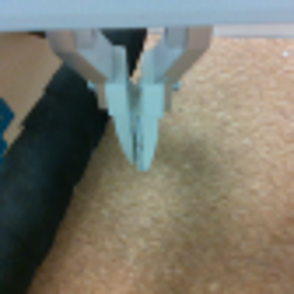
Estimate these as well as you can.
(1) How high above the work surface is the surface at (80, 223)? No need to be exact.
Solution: It's 0mm up.
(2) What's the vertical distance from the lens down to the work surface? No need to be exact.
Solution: The camera is at 263mm.
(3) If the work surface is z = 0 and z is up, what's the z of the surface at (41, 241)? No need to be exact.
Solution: Its height is 18mm.
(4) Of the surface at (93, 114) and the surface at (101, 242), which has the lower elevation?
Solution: The surface at (101, 242) is lower.
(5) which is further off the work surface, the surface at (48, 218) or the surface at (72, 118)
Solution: It's the surface at (72, 118).
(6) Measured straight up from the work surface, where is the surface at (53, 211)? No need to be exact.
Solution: It's 20mm up.
